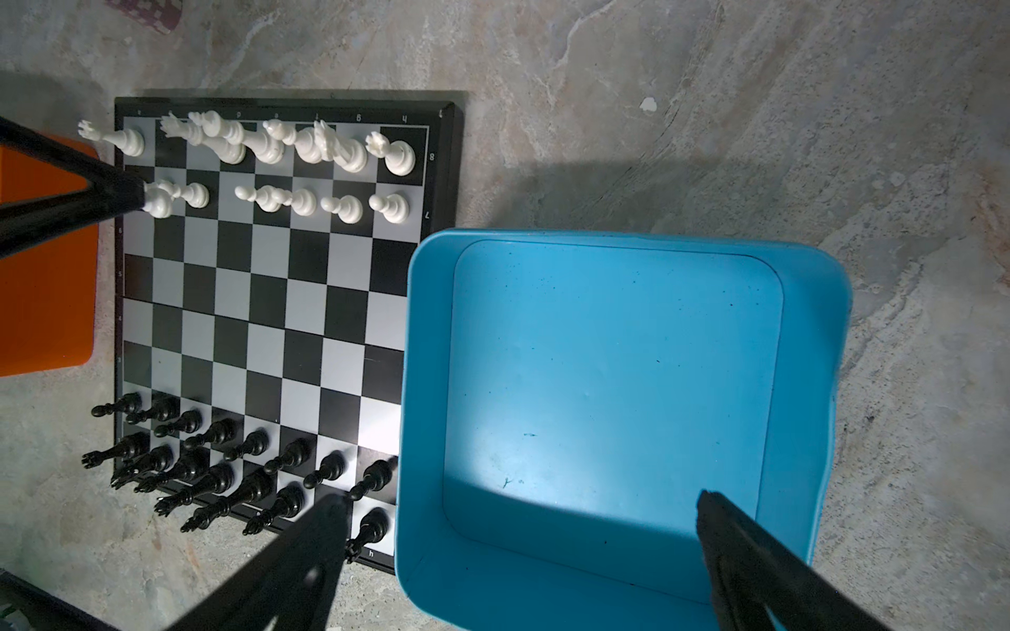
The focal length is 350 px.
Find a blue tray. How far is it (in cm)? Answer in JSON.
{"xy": [618, 382], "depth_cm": 20.5}
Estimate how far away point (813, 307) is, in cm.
15.3
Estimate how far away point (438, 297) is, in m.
0.204
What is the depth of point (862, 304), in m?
0.177
